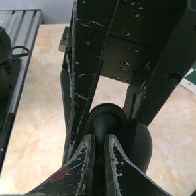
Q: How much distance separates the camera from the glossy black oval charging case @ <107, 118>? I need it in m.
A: Approximately 0.149 m
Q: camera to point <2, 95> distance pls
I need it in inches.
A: Approximately 22.1 in
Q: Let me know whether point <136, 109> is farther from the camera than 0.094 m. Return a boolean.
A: True
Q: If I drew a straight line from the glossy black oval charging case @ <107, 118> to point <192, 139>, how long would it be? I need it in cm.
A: Approximately 37.8 cm
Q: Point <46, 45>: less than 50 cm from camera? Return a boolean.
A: False
